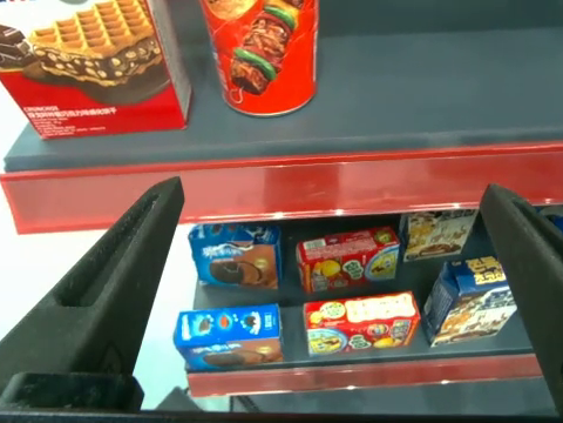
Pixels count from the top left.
the spot at (x=85, y=281) camera range (centimetres) = 8.7
depth order the spot at (x=394, y=133) vs the spot at (x=495, y=217) - farther = spot at (x=394, y=133)
the spot at (x=287, y=348) observed depth (centimetres) = 54.2
extra depth of the spot at (x=469, y=249) over the spot at (x=524, y=46) (centimetres) = 32.9
straight-line distance the spot at (x=394, y=133) to the spot at (x=85, y=281) (centimetres) = 19.8
the spot at (x=287, y=348) to the spot at (x=495, y=217) straight line (centimetres) = 47.1
depth to the spot at (x=73, y=348) (centimetres) = 7.2
the spot at (x=524, y=46) distance from the spot at (x=73, y=348) (centimetres) = 36.0
